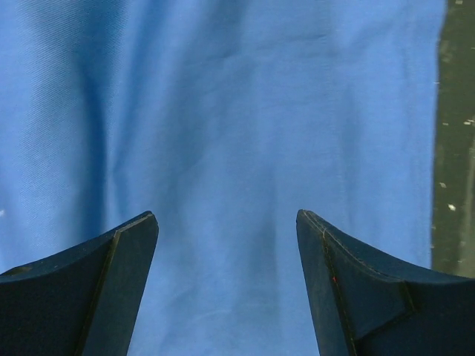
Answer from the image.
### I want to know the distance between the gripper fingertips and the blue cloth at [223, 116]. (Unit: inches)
Around 2.7 in.

